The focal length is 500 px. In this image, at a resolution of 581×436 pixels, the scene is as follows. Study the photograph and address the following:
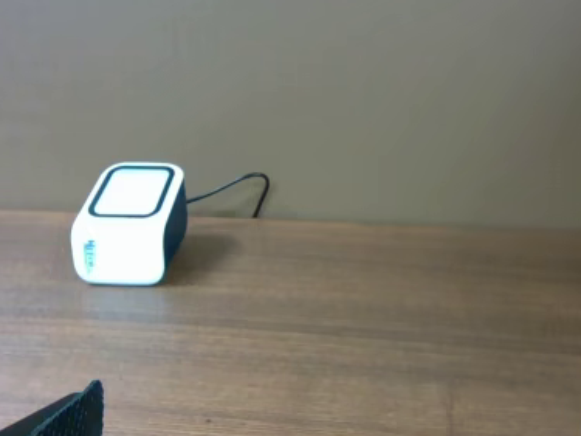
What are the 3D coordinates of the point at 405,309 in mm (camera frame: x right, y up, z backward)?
(106, -84, -450)

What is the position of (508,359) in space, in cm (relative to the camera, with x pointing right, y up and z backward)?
(17.4, -11.2, -38.0)

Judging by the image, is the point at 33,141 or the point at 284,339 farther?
the point at 33,141

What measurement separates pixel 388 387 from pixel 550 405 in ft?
0.378

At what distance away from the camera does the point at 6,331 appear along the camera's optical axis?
0.445 metres

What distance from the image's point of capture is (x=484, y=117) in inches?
22.19

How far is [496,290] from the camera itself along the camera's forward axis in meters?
0.471

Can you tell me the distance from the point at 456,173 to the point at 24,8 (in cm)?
52.8

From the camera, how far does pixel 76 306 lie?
47.6 cm

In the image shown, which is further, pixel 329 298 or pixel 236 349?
pixel 329 298

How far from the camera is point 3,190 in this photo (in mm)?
698

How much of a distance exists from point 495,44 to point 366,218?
250 mm

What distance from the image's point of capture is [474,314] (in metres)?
0.437

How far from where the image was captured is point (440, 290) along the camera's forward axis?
47.5cm

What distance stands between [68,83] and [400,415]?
53.3cm

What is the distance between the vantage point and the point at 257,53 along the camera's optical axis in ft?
1.894

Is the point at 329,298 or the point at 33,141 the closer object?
the point at 329,298
